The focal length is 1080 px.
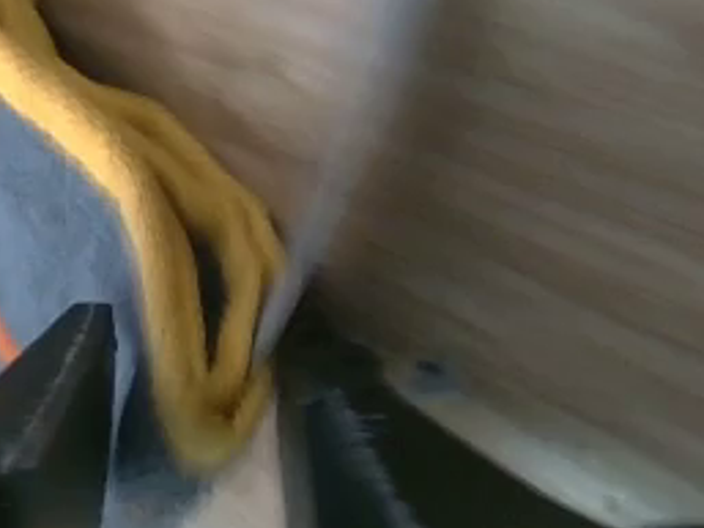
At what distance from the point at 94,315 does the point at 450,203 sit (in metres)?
0.050

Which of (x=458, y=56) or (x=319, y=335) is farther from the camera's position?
(x=319, y=335)

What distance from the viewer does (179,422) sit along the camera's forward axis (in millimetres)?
136

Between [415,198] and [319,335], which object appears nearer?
[415,198]

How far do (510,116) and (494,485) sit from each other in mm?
36

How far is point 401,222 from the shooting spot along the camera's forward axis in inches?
4.83

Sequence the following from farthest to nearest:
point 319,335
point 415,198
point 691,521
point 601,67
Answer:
point 319,335 → point 415,198 → point 601,67 → point 691,521

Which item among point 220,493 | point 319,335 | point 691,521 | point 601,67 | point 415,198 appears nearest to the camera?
point 691,521

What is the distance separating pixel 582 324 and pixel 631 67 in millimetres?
30

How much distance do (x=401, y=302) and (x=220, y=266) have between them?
0.023 meters

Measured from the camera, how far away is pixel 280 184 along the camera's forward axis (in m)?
0.134

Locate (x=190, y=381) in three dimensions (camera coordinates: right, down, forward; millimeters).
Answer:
(-21, 15, 136)

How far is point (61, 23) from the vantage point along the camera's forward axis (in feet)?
0.496

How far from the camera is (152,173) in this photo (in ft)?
0.435

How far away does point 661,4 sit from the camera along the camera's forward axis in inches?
3.41

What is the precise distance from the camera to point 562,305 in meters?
0.112

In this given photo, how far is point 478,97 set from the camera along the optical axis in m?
0.105

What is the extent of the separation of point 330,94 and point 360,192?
1.3cm

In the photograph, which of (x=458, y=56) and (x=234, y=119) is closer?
(x=458, y=56)

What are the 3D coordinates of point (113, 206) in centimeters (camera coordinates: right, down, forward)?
(-3.0, -0.7, 13.3)

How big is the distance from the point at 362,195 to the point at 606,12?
0.136ft

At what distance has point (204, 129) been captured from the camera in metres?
0.140

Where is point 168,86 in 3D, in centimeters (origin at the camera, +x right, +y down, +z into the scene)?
(-2.4, -2.4, 14.0)
